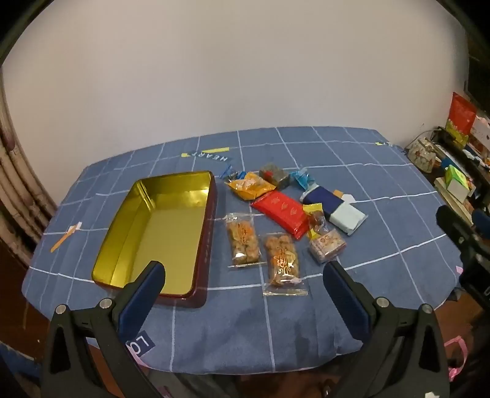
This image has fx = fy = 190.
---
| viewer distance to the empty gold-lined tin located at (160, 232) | 316 mm. |
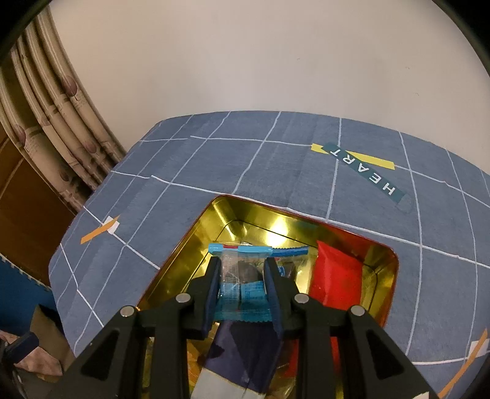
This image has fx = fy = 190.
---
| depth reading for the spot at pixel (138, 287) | 200 mm. |
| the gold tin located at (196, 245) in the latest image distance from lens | 178 mm. |
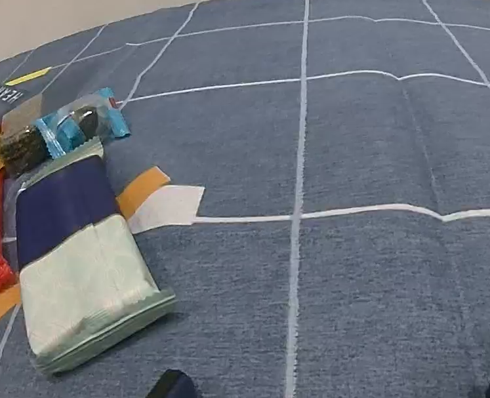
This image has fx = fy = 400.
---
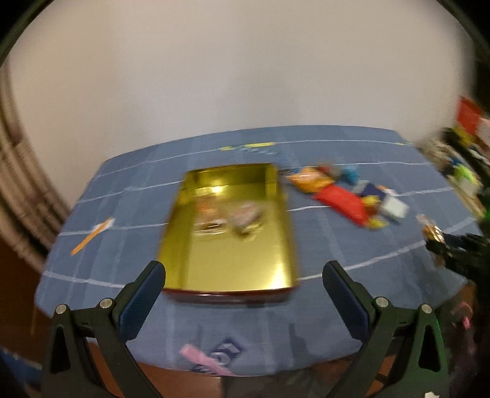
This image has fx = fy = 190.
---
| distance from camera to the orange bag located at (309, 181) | 338 mm. |
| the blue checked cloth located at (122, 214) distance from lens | 355 mm. |
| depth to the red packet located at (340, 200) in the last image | 309 mm. |
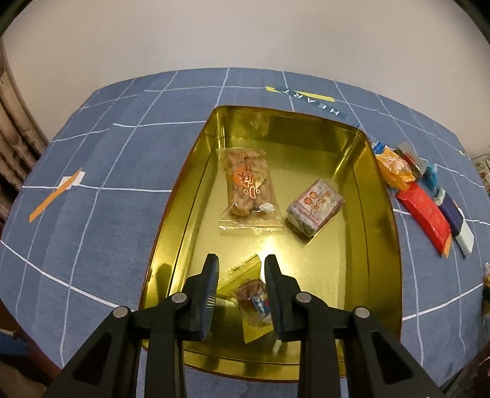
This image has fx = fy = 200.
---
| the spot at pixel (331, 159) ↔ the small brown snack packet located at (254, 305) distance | 194 mm. |
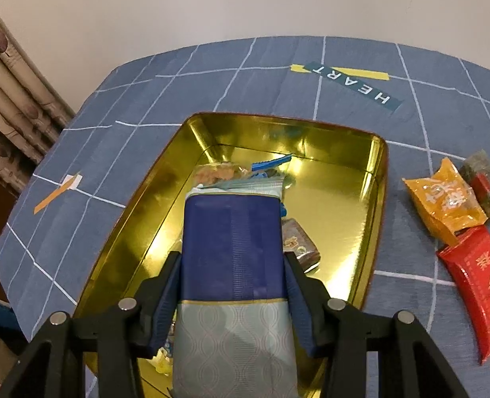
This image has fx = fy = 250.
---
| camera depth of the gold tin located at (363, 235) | 170 mm. |
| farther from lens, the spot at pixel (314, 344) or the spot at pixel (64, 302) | The spot at pixel (64, 302). |
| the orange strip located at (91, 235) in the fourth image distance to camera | 323 mm. |
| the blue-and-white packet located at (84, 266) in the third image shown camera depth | 146 mm. |
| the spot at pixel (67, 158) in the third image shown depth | 208 mm. |
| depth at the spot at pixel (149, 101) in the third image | 272 mm. |
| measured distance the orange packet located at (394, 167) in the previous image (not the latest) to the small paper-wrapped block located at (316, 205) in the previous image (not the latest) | 143 mm. |
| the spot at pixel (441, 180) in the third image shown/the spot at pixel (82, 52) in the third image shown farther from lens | The spot at pixel (82, 52) in the third image shown. |
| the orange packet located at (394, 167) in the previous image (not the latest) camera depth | 199 mm. |
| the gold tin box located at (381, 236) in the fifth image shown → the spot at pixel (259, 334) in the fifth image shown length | 132 mm. |
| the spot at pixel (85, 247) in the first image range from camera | 299 mm. |
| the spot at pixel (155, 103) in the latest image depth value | 347 mm. |
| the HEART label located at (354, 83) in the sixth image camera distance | 259 mm. |
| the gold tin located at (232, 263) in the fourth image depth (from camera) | 264 mm. |
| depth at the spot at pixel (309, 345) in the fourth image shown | 171 mm. |
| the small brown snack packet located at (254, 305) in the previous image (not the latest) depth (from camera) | 121 mm. |
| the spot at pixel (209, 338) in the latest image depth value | 90 mm. |
